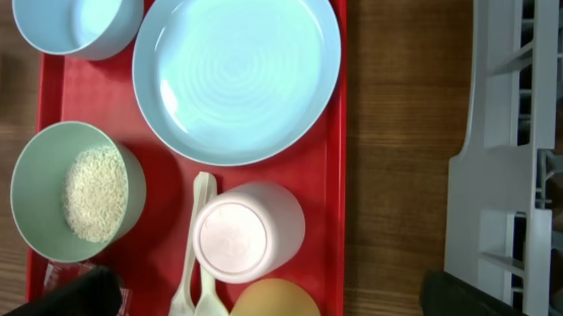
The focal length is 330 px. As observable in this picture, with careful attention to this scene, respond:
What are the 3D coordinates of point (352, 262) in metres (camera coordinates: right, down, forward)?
(0.058, 0.087, 0.272)

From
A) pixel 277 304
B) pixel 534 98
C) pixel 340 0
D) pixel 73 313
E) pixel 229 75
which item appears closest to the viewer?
pixel 73 313

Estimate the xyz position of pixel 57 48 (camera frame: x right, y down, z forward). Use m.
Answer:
(-0.214, -0.105, 0.305)

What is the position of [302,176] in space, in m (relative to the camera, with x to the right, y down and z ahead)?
(0.018, 0.016, 0.282)

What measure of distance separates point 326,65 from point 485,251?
178 millimetres

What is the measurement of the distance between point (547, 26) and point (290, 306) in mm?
226

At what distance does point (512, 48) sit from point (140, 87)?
0.28 m

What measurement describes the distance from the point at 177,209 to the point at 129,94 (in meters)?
0.12

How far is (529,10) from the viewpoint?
20.2cm

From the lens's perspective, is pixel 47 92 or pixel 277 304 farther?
pixel 47 92

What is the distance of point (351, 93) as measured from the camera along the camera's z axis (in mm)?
284

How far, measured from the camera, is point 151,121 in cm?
29.0

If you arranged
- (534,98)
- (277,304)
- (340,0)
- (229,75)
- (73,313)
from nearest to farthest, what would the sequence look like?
(73,313) < (534,98) < (277,304) < (340,0) < (229,75)

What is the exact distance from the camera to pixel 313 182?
0.28 m

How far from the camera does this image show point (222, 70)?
30.0 centimetres

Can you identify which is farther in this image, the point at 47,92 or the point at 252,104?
the point at 47,92

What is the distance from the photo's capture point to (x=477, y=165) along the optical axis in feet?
0.72

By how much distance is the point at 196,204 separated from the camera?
28.8 cm

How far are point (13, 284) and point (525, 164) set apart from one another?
452 mm

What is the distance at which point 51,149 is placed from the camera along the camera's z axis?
11.46 inches

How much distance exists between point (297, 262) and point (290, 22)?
0.21m

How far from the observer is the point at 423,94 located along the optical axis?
0.899 ft

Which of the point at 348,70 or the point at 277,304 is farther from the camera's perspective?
the point at 348,70
